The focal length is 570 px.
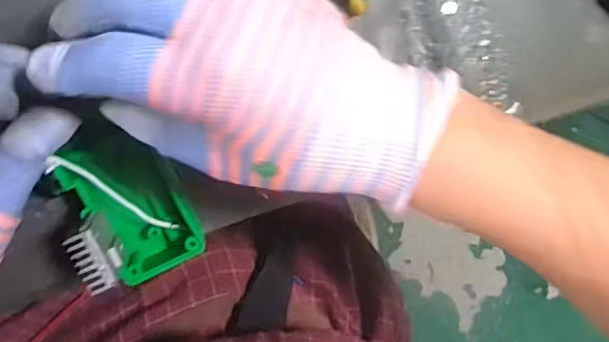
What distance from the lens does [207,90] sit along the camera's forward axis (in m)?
0.18

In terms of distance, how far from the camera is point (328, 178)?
8.31 inches

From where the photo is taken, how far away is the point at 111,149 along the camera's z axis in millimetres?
292

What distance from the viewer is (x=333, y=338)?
0.35m

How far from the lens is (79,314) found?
0.40 metres

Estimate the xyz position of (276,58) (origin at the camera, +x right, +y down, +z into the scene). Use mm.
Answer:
(-10, -38, 189)

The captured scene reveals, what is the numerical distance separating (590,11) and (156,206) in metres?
0.27

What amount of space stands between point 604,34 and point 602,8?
0.050 ft

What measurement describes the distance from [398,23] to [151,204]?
0.17 meters

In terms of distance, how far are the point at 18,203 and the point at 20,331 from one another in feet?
0.74

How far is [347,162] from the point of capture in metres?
0.21

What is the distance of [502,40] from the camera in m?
0.35

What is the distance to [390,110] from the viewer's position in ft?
0.69

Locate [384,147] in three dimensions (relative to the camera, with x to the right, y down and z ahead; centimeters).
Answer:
(2.7, -0.9, 20.8)

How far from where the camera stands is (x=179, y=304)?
14.46 inches

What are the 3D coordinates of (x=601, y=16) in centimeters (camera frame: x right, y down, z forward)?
(17.1, -9.2, 35.8)
